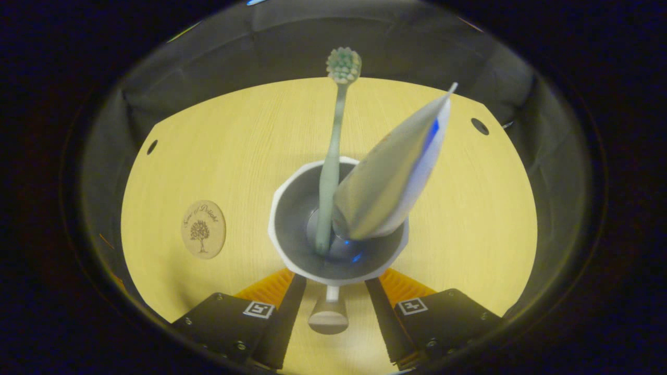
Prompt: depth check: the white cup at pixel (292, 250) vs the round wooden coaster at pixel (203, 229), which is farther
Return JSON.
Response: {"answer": "round wooden coaster"}

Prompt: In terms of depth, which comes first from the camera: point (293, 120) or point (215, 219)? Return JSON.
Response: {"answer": "point (215, 219)"}

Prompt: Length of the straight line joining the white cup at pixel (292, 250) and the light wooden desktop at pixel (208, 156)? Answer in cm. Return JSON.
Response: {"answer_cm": 24.7}

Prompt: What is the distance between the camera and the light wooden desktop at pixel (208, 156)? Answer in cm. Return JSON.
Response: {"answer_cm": 21.8}

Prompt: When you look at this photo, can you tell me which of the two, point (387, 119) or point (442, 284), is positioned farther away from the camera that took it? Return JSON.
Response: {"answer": "point (387, 119)"}

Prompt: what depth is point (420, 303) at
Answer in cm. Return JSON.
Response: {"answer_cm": 6.1}

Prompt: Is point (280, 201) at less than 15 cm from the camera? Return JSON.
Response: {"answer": true}

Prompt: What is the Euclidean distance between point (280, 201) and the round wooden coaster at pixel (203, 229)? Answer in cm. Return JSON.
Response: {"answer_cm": 17.6}

